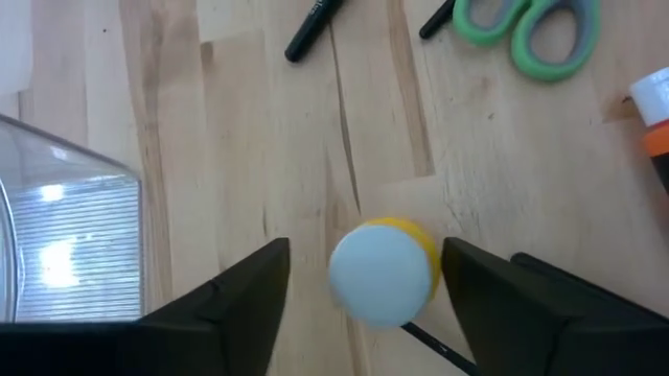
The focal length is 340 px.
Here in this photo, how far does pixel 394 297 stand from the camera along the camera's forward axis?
0.082m

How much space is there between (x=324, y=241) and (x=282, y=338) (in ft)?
0.191

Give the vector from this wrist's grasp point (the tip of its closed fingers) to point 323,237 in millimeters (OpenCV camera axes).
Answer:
(-18, 7, 79)

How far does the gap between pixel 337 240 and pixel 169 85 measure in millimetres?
149

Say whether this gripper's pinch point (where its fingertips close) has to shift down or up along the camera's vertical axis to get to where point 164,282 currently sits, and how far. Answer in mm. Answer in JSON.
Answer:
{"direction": "down", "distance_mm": 36}

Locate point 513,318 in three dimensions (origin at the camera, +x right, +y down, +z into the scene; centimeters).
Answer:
(3.7, 2.7, 7.1)

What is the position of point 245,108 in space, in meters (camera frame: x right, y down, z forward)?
(-0.057, -0.051, 0.207)

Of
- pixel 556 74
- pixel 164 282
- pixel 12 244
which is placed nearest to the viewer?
pixel 556 74

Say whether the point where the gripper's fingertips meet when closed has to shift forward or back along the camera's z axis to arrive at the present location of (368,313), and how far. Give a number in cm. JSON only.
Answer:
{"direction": "back", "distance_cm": 2.4}

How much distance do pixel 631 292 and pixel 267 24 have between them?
0.245m

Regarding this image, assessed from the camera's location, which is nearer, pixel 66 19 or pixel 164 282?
pixel 164 282

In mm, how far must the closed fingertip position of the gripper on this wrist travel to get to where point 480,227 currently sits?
91

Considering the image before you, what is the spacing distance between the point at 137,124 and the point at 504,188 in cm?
22.6

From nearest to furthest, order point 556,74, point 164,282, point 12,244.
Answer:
point 556,74 < point 164,282 < point 12,244

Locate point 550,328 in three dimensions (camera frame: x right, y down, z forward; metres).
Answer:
(0.039, 0.025, 0.061)

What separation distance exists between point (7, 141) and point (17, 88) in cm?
3.9

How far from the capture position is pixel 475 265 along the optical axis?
0.281ft

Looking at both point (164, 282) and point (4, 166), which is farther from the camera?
point (4, 166)

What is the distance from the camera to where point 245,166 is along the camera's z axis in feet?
0.664

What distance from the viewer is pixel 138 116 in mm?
220

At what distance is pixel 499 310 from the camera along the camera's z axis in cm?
7.6

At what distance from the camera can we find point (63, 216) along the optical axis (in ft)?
0.723

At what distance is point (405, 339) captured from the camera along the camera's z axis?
175 mm

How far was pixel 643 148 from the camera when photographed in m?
0.166

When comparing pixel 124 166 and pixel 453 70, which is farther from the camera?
pixel 124 166

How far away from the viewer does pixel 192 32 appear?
0.220 m

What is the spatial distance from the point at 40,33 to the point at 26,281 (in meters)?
0.175
